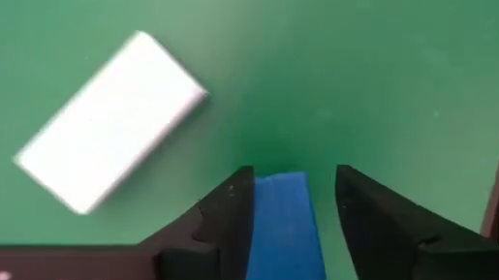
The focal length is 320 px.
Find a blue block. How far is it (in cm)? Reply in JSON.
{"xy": [286, 232], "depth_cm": 10.0}
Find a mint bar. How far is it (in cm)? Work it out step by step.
Location: (108, 137)
Edge pixels: (48, 190), (174, 60)
Span in the image = sqrt((174 - 48)**2 + (190 - 60)**2) = 181 px
Physical span ~ 5.9 cm
Depth = focal length * physical span / span in the image = 320 * 5.9 / 181 = 10.4 cm
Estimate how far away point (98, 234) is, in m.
0.122
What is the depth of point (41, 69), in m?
0.114
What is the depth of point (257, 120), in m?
0.123
